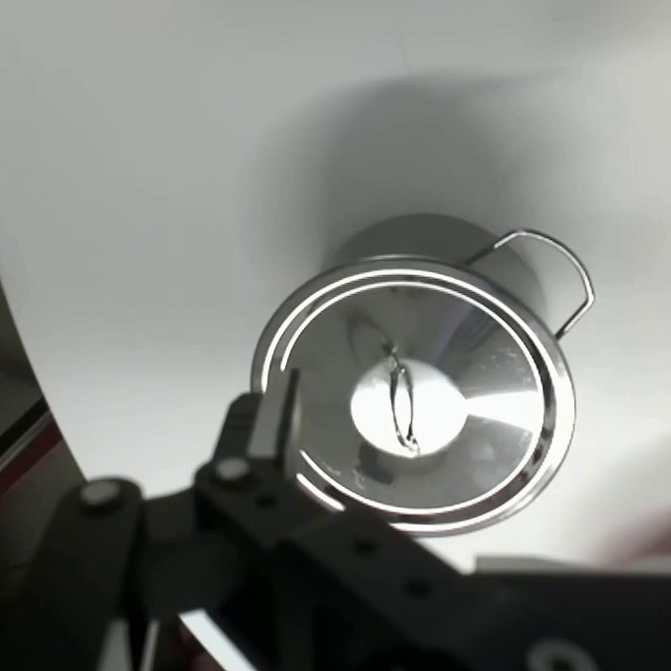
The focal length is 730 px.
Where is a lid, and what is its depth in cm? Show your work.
Location: (427, 358)
Endpoints: (259, 343), (569, 442)
Span in pixels = sqrt((569 - 259)^2 + (442 - 343)^2) = 325 px
True span ≈ 9.6 cm
Depth = focal length * true span / span in pixels = 730 * 9.6 / 325 = 21.6 cm
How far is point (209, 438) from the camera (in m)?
0.334
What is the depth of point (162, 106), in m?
0.273
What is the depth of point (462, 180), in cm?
26.4
